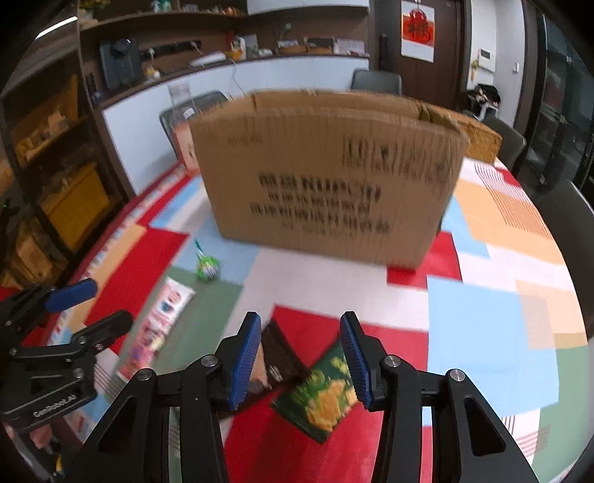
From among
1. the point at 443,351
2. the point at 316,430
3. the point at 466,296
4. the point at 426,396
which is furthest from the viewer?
the point at 466,296

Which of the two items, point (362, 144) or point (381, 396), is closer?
point (381, 396)

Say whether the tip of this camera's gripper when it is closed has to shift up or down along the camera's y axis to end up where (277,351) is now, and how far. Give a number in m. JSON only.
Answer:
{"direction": "down", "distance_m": 0.039}

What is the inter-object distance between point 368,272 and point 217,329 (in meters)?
0.162

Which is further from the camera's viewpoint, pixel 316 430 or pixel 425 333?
pixel 425 333

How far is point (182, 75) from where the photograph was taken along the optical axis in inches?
31.14

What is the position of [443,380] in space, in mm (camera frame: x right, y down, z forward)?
(56, 48, 67)

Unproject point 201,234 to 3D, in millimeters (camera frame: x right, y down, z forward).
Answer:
(-131, -28, 285)

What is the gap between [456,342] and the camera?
0.171 meters

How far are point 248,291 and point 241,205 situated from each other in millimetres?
86

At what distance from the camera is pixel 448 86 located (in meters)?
1.449

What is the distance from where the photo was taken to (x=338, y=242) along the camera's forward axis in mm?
222

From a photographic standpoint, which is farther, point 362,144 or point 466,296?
point 466,296

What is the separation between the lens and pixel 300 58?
4.527ft

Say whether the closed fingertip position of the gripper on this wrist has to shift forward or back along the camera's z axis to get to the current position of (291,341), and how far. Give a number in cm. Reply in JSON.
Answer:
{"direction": "forward", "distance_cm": 6.0}

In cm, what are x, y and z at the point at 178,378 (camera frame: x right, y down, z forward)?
(-4.6, 4.6, 6.9)

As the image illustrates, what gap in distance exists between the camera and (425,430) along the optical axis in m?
0.124

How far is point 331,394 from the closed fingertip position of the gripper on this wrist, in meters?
0.072

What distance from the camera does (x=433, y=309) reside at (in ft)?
0.646

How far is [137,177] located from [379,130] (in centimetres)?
105.6

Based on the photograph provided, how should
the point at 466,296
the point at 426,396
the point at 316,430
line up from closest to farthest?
the point at 426,396, the point at 316,430, the point at 466,296

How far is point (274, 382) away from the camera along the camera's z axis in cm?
15.1

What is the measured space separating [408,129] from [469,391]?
14.9cm

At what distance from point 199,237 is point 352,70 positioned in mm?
1910

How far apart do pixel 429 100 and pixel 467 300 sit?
8.095 feet

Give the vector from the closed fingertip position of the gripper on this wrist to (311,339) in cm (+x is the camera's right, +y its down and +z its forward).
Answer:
(0.9, 3.6, 6.0)

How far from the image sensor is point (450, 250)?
0.244m
